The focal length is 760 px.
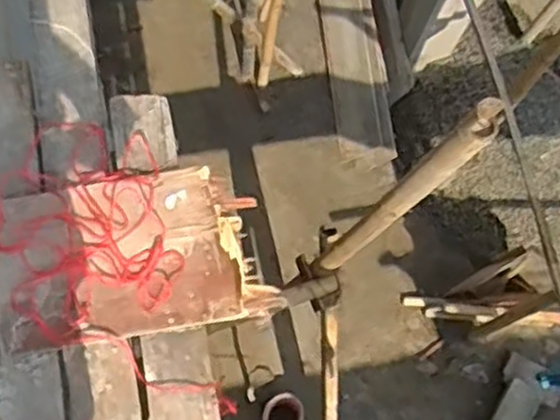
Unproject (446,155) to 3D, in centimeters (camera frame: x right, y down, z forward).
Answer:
(33.7, -11.1, 154.3)

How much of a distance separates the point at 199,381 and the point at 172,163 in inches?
15.28

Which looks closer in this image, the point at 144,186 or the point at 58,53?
the point at 144,186

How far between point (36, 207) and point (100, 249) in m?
0.143

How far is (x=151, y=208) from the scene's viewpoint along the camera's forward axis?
131.2 cm

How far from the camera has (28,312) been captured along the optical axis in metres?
1.257

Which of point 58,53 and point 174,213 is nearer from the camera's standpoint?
point 174,213

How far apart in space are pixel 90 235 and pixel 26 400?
0.947ft

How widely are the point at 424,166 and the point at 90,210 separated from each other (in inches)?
28.36

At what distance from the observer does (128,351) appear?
126.0cm

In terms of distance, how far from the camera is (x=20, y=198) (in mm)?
1314

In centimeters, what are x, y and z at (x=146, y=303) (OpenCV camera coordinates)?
(-22.6, 15.8, 127.0)

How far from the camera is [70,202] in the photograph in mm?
1316

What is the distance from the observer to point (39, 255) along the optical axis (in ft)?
4.201

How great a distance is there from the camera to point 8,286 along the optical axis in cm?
127.1

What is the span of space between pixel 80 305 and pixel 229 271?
0.844 ft

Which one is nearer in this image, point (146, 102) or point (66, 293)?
point (66, 293)

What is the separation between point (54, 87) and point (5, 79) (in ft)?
0.304

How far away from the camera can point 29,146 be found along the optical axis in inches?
53.26

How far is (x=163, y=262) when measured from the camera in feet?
4.240

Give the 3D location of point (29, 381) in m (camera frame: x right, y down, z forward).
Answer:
(-0.411, 0.281, 1.233)
